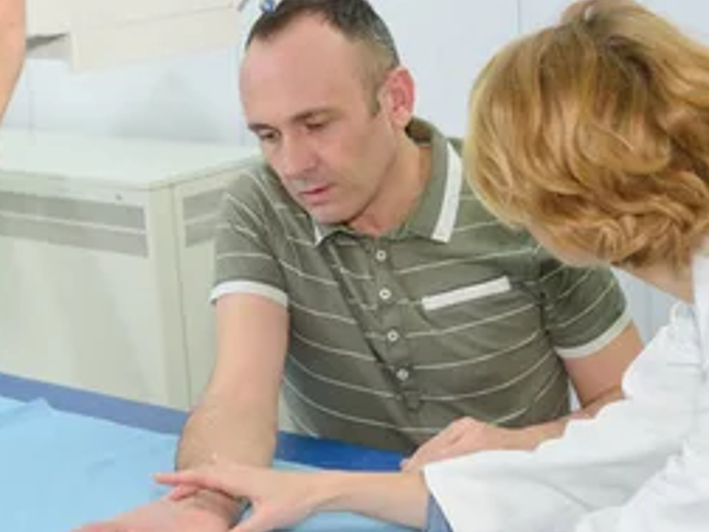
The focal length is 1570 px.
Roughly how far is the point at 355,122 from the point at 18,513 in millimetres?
570

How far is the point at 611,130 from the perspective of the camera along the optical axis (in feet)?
3.84

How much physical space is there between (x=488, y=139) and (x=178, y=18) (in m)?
0.30

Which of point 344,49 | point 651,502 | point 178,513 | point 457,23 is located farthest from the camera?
point 457,23

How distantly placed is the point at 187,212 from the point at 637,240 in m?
1.44

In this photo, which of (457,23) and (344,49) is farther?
(457,23)

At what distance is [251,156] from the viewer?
2.67 metres

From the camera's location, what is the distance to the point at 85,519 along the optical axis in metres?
1.50

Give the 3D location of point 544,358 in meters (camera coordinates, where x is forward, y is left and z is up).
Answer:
(1.84, -0.21, -0.11)

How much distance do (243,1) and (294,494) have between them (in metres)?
0.44

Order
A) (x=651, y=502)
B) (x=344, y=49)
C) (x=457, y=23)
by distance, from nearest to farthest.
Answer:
(x=651, y=502) → (x=344, y=49) → (x=457, y=23)

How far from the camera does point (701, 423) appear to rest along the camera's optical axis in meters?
1.15

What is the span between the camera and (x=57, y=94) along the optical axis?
10.3ft

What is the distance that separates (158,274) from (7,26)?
4.87 ft

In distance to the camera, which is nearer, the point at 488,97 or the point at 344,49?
the point at 488,97

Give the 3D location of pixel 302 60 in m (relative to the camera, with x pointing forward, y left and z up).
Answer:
(1.74, 0.06, 0.23)

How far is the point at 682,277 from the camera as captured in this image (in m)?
1.27

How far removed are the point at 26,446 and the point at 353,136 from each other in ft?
1.63

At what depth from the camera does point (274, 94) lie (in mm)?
1739

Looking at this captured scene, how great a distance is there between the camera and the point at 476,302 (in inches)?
70.6

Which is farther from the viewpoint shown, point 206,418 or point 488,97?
point 206,418

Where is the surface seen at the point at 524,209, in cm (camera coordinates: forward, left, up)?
(121, -13, 4)

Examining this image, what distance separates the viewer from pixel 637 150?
3.82ft
